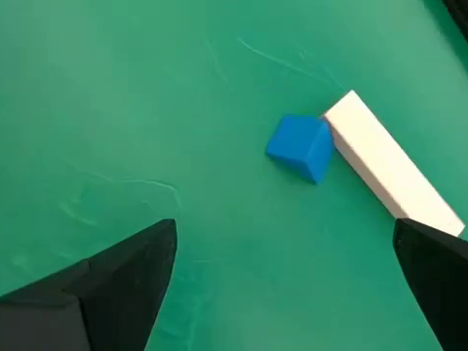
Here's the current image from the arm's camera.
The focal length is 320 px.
Does nudging the blue cube at (x=301, y=146) toward the right edge of the picture mean closing in on the plain tan block at (x=374, y=155) sideways?
Yes.
Suppose a half-photo thumbnail must include the plain tan block at (x=374, y=155). Which half, left or right, should it show?
Right.
